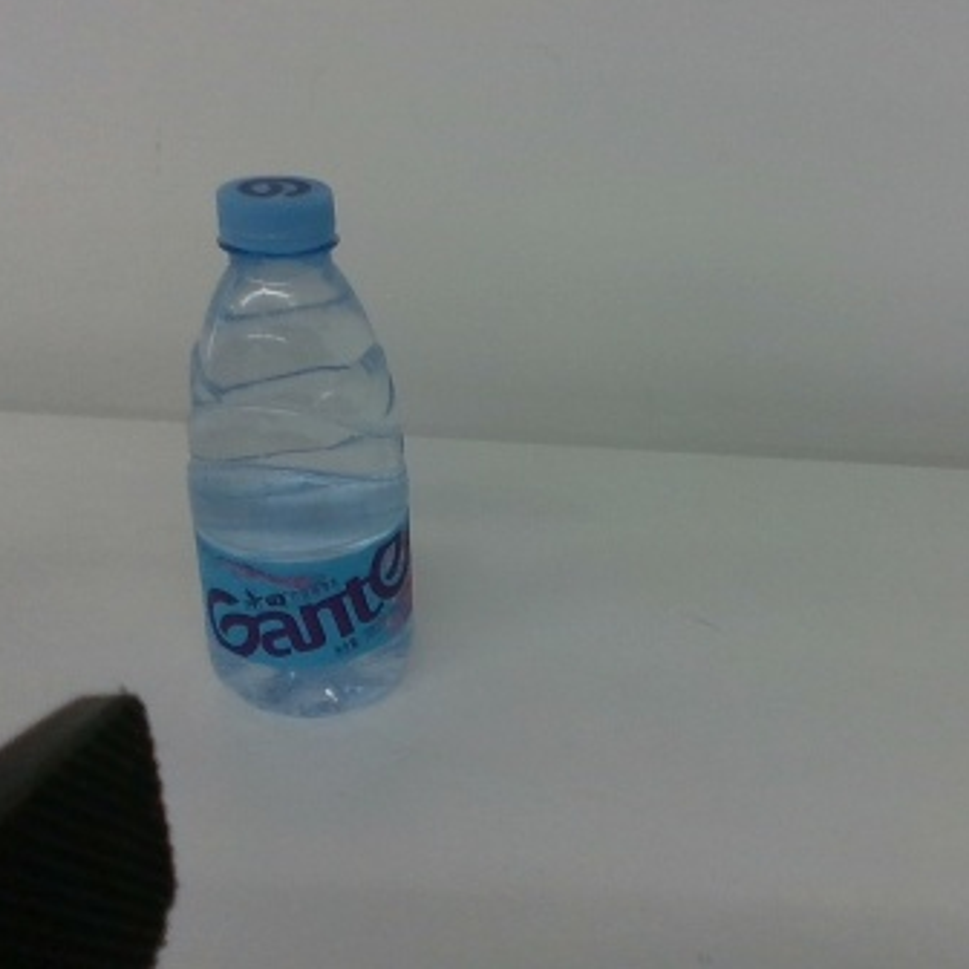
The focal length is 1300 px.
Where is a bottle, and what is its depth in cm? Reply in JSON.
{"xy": [292, 422], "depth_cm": 38.8}
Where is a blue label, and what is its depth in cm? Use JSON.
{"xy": [301, 612], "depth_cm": 40.7}
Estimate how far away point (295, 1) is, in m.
0.572
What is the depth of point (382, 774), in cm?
40.3
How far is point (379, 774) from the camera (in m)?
0.402
